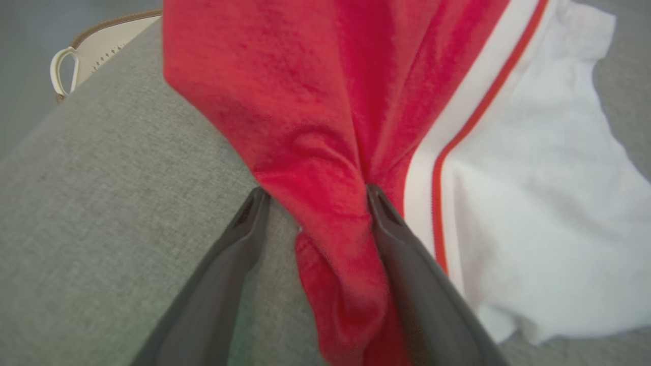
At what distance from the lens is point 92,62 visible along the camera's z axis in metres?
0.483

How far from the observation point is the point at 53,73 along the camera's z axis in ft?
1.317

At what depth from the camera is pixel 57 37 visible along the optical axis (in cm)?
62.4
